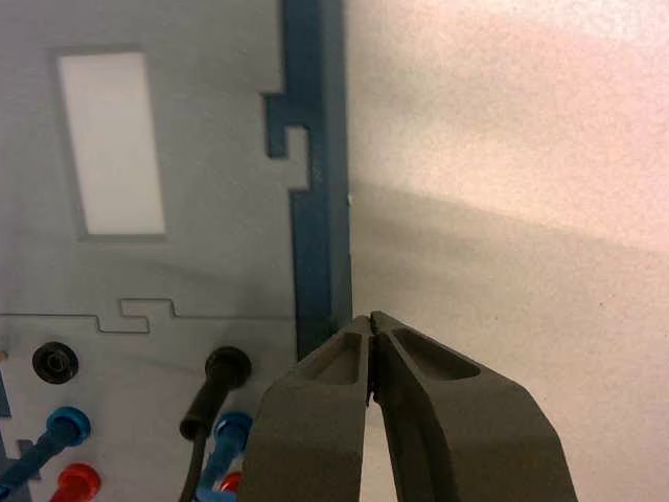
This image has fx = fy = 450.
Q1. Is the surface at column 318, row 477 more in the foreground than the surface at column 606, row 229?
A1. Yes

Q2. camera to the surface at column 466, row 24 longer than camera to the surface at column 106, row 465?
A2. Yes

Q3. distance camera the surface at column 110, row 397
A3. 0.143 m

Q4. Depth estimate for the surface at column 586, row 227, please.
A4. 0.197 m

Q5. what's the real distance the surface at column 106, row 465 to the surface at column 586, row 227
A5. 0.213 m

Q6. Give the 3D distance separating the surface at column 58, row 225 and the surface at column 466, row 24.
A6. 0.169 m

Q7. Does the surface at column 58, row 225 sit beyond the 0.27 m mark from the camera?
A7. No

